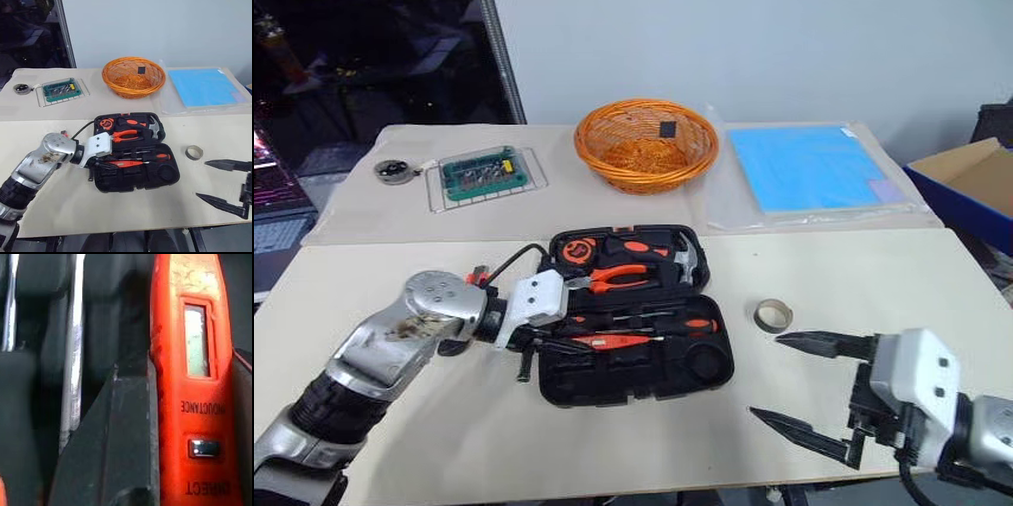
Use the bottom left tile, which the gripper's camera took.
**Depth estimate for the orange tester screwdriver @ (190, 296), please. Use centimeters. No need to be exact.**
The camera is 9 cm from the orange tester screwdriver @ (190, 296).

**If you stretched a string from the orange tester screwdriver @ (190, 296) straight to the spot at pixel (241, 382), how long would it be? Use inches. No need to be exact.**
roughly 1 in

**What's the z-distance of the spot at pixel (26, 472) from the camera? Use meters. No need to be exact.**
Estimated at 0.12 m.

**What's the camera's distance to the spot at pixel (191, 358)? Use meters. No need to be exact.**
0.09 m.

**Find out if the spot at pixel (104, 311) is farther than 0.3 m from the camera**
nope

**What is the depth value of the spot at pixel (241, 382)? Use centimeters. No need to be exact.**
8 cm or so.

